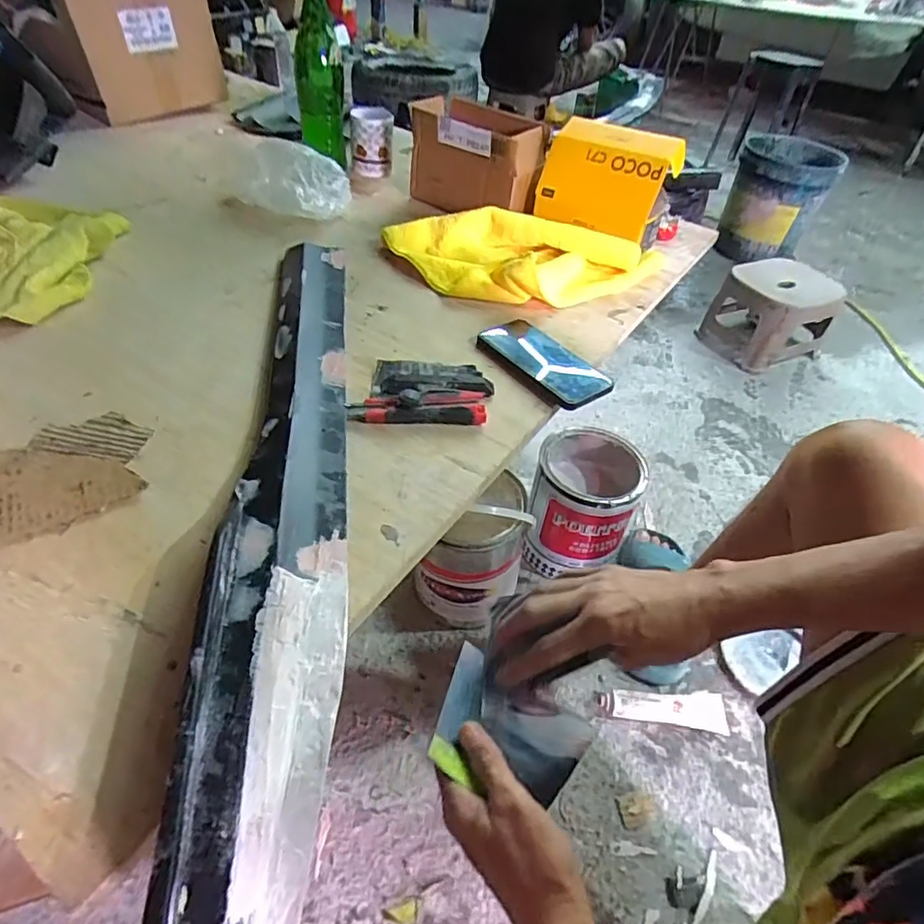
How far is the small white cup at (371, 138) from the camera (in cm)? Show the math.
Edge pixels: (371, 106), (371, 178)
Actual span ≈ 13.6 cm
Span in the image = 178 - 106 = 72 px
Focal length ≈ 560 px
Distance from the camera = focal length · actual span / span in the image = 560 · 13.6 / 72 = 105.8 cm
